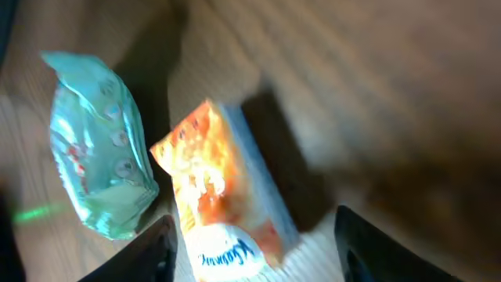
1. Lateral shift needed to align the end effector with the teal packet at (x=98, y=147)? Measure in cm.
left: 8.6
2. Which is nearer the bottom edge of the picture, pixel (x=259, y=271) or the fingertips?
pixel (x=259, y=271)
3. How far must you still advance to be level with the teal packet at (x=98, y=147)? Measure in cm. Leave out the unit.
5.7
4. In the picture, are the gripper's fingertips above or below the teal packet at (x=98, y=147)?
below
